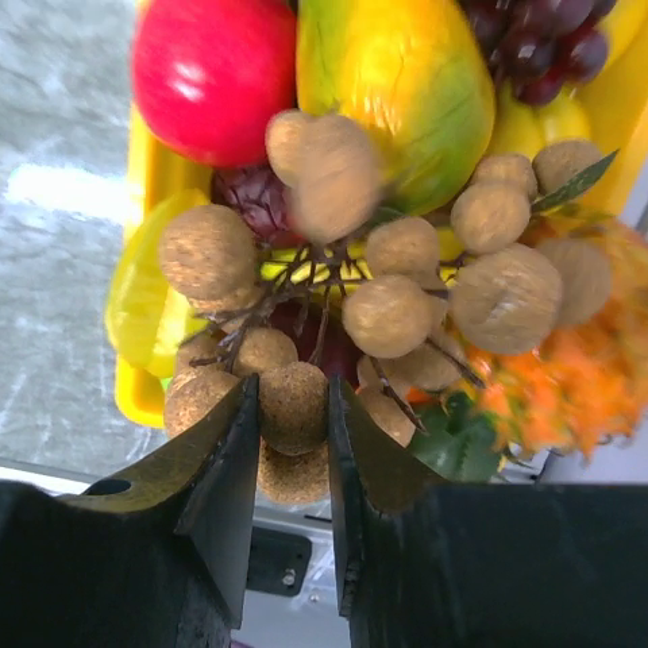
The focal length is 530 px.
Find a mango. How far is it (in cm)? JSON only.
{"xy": [392, 80], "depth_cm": 16.4}
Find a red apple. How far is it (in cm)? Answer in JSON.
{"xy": [215, 74], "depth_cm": 20.3}
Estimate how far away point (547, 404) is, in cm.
20.9
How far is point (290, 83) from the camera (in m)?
0.213
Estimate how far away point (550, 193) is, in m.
0.188
